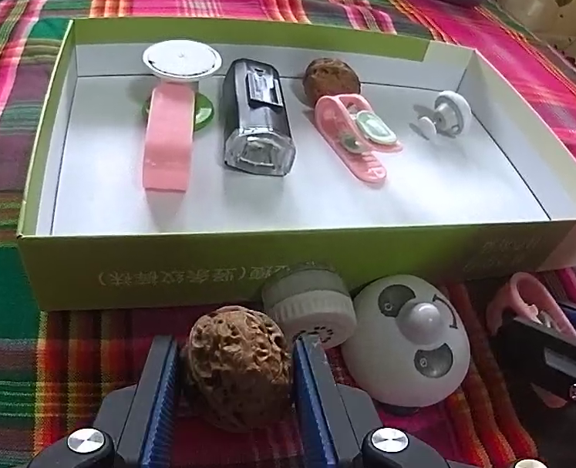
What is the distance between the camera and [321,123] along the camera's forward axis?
0.747ft

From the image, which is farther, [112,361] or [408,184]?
[408,184]

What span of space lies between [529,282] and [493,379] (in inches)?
1.49

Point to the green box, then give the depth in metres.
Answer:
(312, 244), 0.139 metres

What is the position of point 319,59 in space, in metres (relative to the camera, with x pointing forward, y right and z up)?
(0.237, 0.018, 0.091)

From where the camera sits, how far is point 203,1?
322 millimetres

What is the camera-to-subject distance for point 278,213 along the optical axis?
0.19m

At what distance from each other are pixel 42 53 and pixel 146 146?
134mm

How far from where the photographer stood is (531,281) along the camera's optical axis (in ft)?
0.53

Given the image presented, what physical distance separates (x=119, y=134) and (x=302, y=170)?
83 millimetres

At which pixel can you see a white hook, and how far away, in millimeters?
(444, 112), 244 millimeters

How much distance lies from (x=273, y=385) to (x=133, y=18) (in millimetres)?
190

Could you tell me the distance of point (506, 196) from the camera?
233mm

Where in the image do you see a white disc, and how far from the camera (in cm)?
(181, 58), 19.3 cm

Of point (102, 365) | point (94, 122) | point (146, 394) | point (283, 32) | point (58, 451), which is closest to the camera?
point (58, 451)

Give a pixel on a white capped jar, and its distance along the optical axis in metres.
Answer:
(309,311), 0.132 metres

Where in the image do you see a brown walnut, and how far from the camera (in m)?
(236,368), 0.104 m

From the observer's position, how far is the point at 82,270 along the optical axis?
0.12 m

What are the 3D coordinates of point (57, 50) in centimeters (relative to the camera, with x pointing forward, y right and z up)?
(24.1, -13.3, 10.9)

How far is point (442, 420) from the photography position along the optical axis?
0.472ft

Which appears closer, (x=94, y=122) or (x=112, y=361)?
(x=112, y=361)

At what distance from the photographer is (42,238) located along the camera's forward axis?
0.369 ft
